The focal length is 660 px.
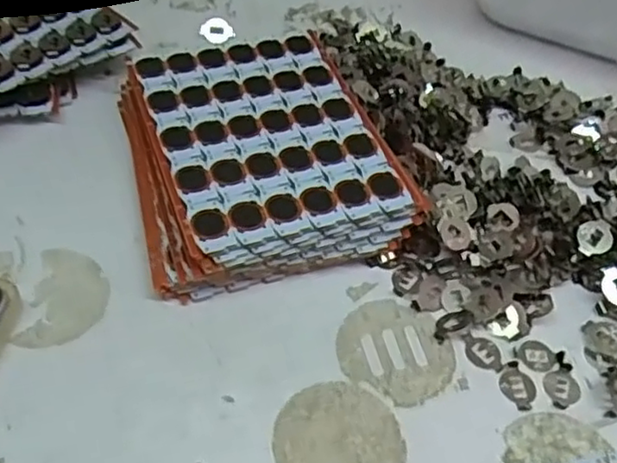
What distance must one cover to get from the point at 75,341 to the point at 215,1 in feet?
0.943

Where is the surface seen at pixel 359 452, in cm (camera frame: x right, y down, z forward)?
(2.1, 9.2, 27.7)

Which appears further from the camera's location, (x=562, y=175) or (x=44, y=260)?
(x=562, y=175)

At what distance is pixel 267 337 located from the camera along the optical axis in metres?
0.307

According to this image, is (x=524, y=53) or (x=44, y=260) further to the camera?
(x=524, y=53)

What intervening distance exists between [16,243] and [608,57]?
39.9 centimetres

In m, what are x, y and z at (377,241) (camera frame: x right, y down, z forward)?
(0.034, 0.005, 0.331)

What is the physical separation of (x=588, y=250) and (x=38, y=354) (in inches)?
10.61

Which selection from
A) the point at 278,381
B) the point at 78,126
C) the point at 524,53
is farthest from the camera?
the point at 524,53

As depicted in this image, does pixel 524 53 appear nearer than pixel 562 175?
No

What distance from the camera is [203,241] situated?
0.300m

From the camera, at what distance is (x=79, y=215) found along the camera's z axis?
13.42 inches

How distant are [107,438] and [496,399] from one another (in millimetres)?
169

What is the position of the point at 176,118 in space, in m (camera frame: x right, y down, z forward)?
(-0.070, -0.060, 0.351)

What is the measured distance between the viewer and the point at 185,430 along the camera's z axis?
0.276 metres

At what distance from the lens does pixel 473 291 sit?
330 millimetres

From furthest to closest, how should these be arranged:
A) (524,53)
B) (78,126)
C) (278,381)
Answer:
(524,53) → (78,126) → (278,381)

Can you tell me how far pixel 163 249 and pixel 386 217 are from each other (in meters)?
0.110

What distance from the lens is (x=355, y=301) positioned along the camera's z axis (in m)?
0.326

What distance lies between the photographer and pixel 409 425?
0.287 meters

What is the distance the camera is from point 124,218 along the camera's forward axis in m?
0.342

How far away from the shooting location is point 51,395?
0.918 feet

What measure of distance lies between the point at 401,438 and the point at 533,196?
0.160m
